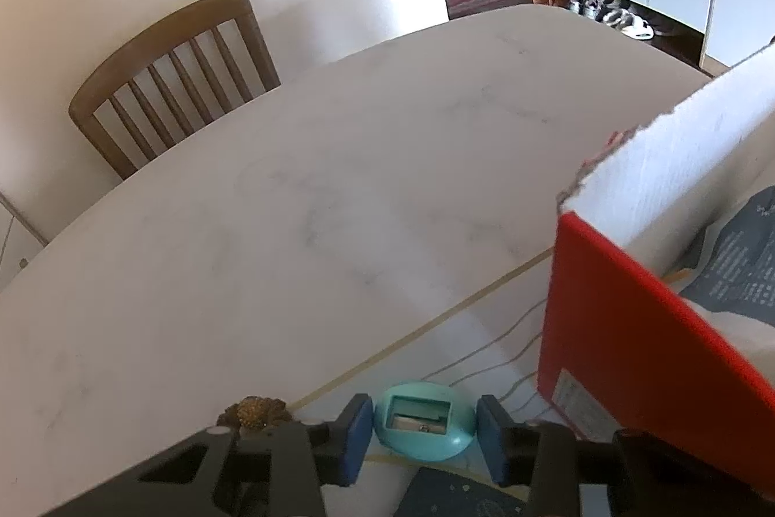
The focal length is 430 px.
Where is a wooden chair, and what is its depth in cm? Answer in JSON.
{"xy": [171, 33], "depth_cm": 63.5}
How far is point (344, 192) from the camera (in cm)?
25.0
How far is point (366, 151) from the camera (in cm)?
26.7
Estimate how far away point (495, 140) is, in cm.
25.3
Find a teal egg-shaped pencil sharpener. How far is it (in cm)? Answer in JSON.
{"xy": [425, 420], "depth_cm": 13.7}
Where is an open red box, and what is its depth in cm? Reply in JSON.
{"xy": [662, 367], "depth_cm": 8.1}
